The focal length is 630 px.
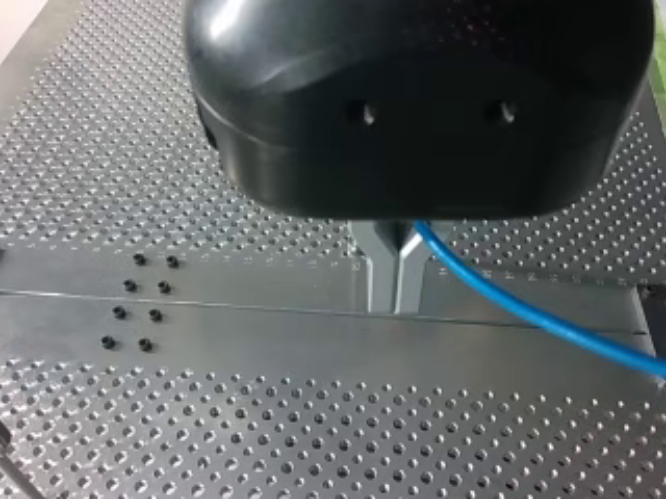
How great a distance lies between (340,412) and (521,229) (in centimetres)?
26.1

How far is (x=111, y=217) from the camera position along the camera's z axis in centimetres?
61.8

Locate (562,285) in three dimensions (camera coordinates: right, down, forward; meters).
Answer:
(0.206, 0.033, 0.561)

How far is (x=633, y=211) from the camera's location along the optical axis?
0.625 meters

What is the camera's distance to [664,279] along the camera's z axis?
1.856ft

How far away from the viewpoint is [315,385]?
1.620ft

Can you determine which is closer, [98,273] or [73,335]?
[73,335]

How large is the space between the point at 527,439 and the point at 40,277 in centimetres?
43.2

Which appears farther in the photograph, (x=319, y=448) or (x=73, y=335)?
(x=73, y=335)

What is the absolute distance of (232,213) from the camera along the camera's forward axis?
0.623 metres

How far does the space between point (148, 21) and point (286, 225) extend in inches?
16.74

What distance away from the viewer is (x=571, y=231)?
605 mm

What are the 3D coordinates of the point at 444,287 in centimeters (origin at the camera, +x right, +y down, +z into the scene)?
(9.9, 3.4, 56.0)

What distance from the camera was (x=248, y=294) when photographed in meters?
0.556

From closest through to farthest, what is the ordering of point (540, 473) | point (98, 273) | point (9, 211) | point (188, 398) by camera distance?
point (540, 473) → point (188, 398) → point (98, 273) → point (9, 211)

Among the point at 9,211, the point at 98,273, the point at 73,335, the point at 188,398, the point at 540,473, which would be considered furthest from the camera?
the point at 9,211

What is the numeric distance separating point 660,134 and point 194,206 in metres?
0.515

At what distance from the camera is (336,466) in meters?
0.451

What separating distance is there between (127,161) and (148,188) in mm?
51

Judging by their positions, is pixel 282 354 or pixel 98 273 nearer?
pixel 282 354

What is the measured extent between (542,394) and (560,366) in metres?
0.032

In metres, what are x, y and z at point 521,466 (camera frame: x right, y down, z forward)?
(0.136, 0.157, 0.450)

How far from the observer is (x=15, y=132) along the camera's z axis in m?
0.704
